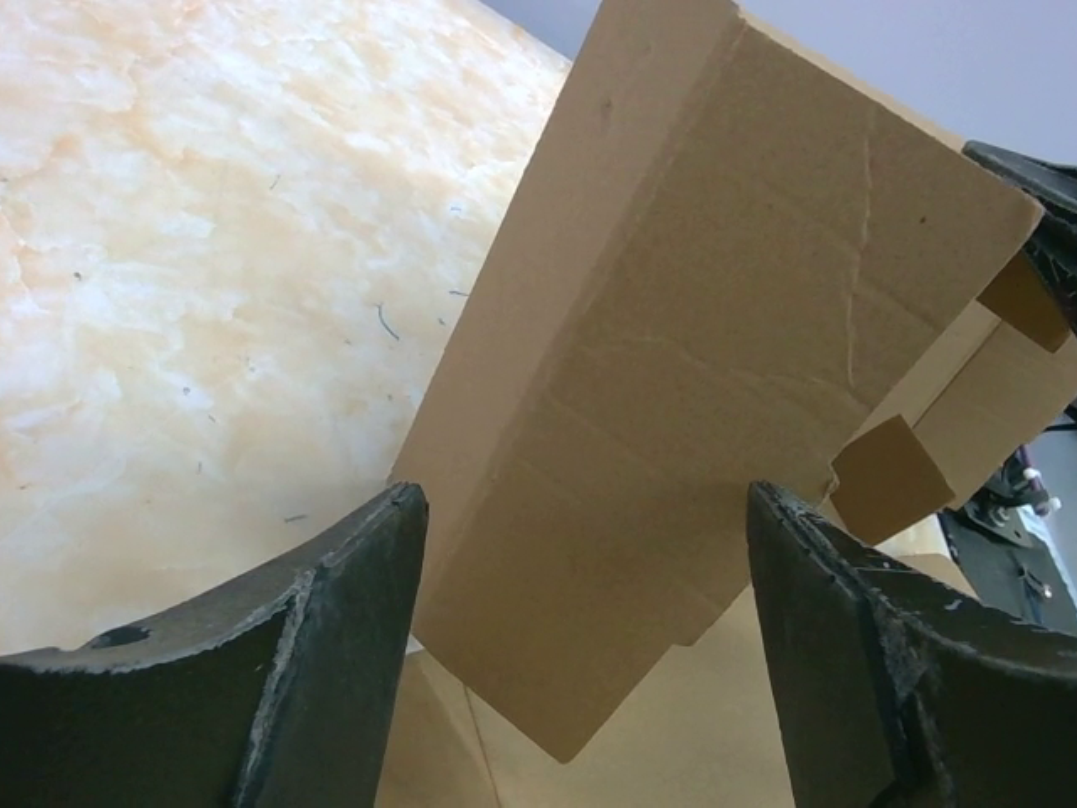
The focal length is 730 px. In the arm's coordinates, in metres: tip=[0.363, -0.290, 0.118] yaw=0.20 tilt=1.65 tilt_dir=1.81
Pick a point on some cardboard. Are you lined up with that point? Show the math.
Cardboard: at (756, 239)
Spot straight below the gripper: (567, 516)
Offset right in the image ≈ 0.004 m
Offset up in the image ≈ 0.016 m
Image right, in the arm's axes = (cos(yaw), sin(yaw)) = (cos(0.20), sin(0.20)) = (0.980, 0.199)
Image up, in the arm's axes = (-sin(yaw), cos(yaw)) = (-0.199, 0.980)
Move = offset right * image right + offset up * image up = 0.004 * (0.980, 0.199) + 0.016 * (-0.199, 0.980) = (0.001, 0.016) m
Target = tip + move = (0.363, -0.290) + (0.001, 0.016) = (0.364, -0.274) m
Length of the move = sqrt(0.001^2 + 0.016^2) = 0.016 m
Lined up (within 0.02 m)? 0.016 < 0.02, so yes
